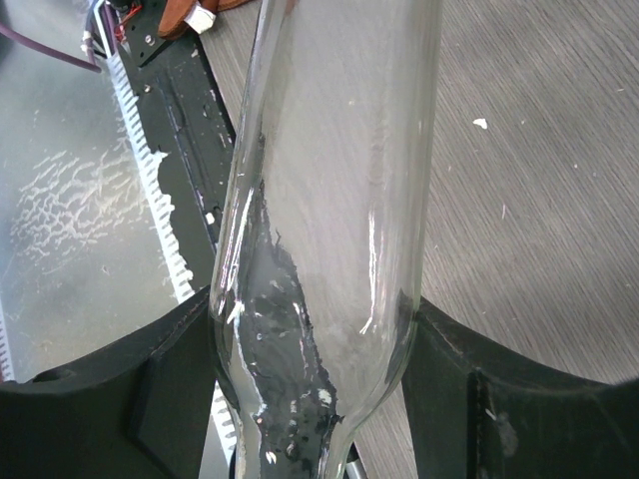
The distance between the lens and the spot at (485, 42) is 308 millimetres.
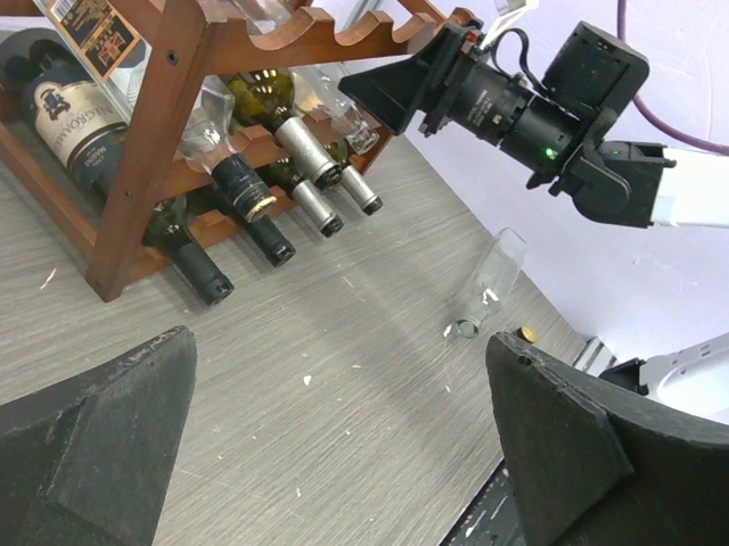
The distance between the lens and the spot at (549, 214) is 835 millimetres.
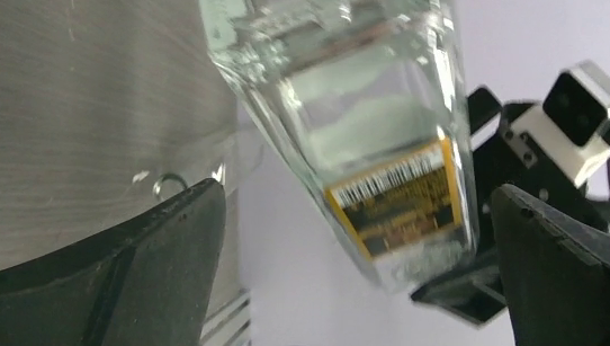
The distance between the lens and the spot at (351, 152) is 163 millimetres.
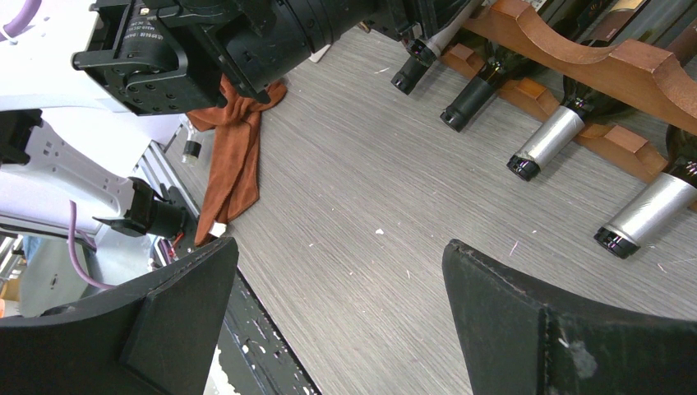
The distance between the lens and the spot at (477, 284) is 110 millimetres.
